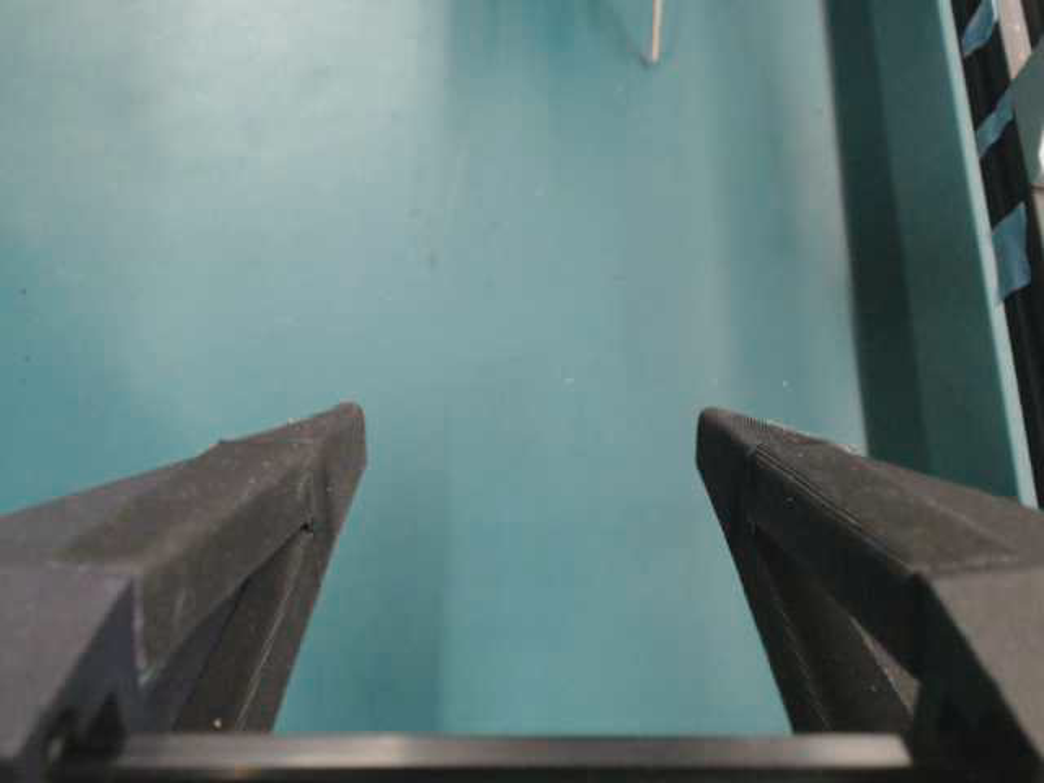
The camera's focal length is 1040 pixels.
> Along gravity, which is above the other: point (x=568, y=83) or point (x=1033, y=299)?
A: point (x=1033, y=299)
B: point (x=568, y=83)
A
